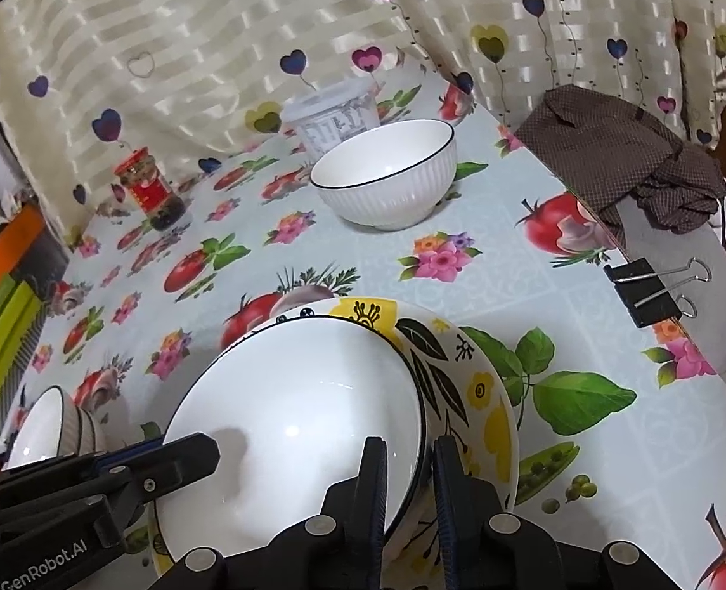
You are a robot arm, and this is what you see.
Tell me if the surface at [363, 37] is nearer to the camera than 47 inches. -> Yes
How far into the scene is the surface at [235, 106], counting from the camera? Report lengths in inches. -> Maybe 24.7 inches.
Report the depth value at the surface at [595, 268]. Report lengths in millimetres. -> It's 219 millimetres away.
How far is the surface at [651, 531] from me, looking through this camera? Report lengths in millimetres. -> Estimated at 105 millimetres.
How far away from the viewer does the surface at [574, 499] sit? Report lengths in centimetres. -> 13.3 centimetres, roughly.
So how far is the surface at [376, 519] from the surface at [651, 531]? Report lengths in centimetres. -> I get 12.7 centimetres.
